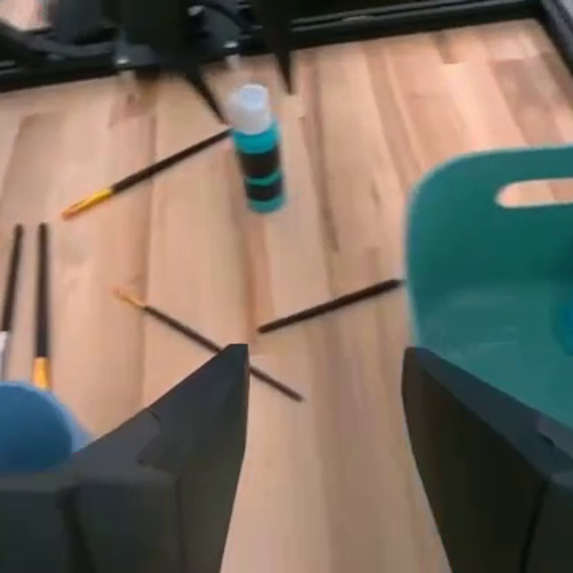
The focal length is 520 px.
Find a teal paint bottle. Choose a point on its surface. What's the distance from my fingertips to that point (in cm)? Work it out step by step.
Where the fingertips would meet: pixel (334, 377), depth ~ 10.9 cm
Teal paint bottle: pixel (253, 124), depth ~ 34.5 cm
Forward = object depth - fingertip depth = 34.5 - 10.9 = 23.6 cm
Right of the fingertips ~ -3.1 cm
Down from the fingertips ~ -12.9 cm
Distance = sqrt(forward**2 + right**2 + down**2) = sqrt(23.6**2 + (-3.1)**2 + (-12.9)**2) = 27.1 cm
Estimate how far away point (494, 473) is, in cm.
7.1
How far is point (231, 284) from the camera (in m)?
0.38
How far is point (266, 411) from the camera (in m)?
0.33
